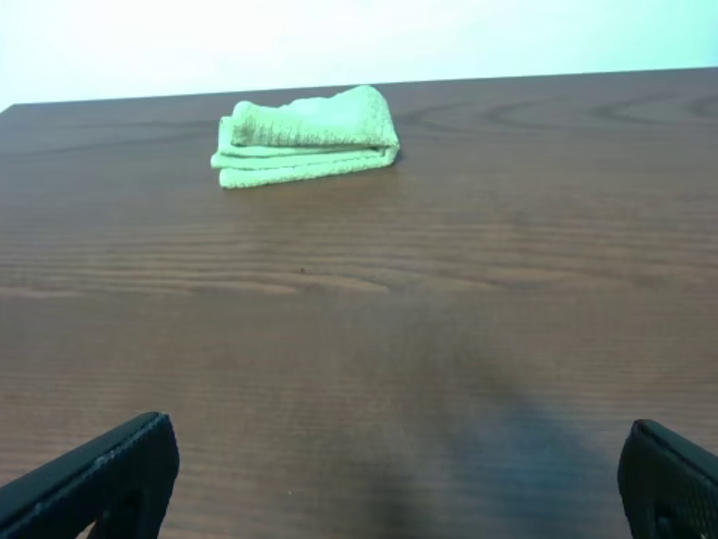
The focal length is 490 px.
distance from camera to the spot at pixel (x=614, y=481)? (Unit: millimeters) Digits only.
214
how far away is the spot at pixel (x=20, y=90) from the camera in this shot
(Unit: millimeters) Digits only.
672
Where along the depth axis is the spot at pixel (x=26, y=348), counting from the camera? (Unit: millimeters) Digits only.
324
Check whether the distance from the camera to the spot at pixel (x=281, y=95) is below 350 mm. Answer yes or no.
no
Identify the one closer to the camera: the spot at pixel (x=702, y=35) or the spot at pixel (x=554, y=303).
spot at pixel (x=554, y=303)
